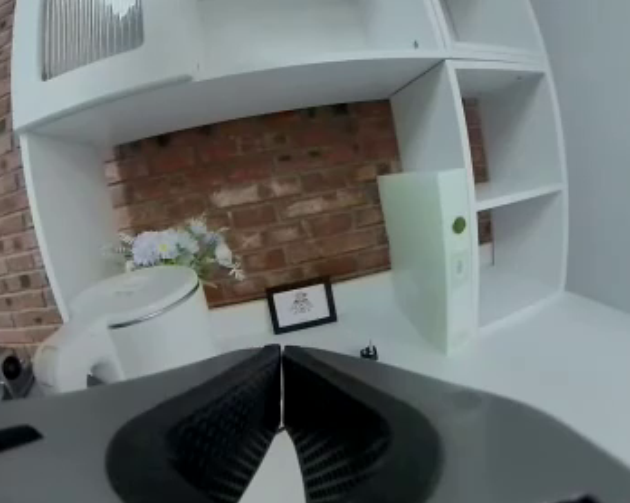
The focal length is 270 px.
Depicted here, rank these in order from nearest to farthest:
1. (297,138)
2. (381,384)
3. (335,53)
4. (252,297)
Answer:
(381,384), (335,53), (297,138), (252,297)

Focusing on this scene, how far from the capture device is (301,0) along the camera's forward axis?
1.649ft

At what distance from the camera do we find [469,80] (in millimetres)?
462

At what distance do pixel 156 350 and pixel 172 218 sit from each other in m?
0.507

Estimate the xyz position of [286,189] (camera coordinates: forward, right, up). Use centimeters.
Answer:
(67.6, -7.0, 15.8)

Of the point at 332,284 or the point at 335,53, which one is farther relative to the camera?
the point at 332,284

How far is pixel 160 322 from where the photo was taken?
205 millimetres

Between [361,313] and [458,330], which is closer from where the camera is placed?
[458,330]

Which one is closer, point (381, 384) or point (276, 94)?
point (381, 384)

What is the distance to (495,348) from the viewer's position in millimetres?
469

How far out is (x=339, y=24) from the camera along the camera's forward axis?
1.762ft

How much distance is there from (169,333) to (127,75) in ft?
1.094

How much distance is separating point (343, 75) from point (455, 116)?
0.203 metres

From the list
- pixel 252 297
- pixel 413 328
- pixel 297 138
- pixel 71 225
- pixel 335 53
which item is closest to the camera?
pixel 335 53

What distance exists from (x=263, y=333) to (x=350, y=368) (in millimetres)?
609

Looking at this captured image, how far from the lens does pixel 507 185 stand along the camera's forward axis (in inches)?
22.96

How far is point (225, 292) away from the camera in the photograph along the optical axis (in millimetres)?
704

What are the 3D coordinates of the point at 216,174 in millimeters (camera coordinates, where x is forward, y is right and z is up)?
(627, -243, 189)

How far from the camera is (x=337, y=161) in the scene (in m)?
0.687

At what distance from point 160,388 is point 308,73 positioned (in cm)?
43.7

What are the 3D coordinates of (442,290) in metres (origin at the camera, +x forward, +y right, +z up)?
(0.459, 0.220, -0.069)

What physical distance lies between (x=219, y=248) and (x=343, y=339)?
12.93 inches

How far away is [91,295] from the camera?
0.219 meters
